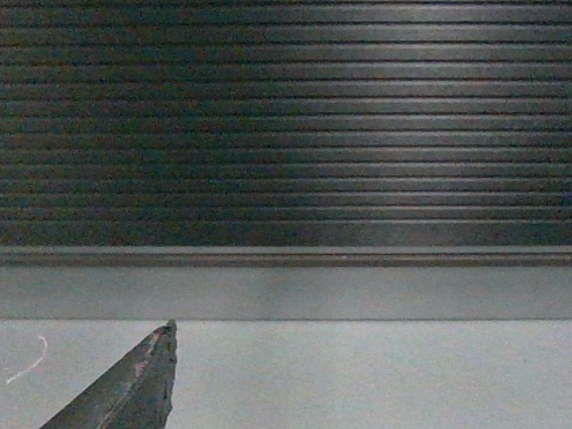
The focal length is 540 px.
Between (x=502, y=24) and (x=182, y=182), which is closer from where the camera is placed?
(x=502, y=24)

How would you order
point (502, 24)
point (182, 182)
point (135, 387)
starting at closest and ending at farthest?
point (135, 387)
point (502, 24)
point (182, 182)

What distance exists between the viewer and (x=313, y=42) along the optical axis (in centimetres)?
63.8

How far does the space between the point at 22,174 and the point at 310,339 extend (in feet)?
1.566

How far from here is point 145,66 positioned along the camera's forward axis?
0.674 meters

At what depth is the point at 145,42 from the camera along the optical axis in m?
0.658

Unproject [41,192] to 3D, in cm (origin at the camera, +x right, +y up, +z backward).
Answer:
(-33.5, 3.0, -78.2)

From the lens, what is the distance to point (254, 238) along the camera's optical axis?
2.562 feet

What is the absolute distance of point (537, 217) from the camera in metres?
0.720

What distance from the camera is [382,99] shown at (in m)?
0.663

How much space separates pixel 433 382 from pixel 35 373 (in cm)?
59.7

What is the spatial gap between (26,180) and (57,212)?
5.8 centimetres

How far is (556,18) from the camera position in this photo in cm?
59.3

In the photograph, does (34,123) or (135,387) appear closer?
(135,387)

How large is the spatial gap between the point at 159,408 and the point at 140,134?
0.659 metres

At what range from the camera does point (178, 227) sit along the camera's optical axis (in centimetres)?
78.5

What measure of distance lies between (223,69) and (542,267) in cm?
53.7

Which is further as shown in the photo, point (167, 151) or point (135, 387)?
point (167, 151)

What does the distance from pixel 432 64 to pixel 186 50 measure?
29.2cm

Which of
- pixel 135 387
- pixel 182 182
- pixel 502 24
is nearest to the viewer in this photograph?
pixel 135 387

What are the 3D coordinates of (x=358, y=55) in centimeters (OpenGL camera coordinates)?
(8.7, 18.9, -64.0)

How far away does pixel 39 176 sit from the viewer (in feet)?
2.530

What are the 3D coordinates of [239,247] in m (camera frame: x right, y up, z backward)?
(-0.065, -0.048, -0.795)
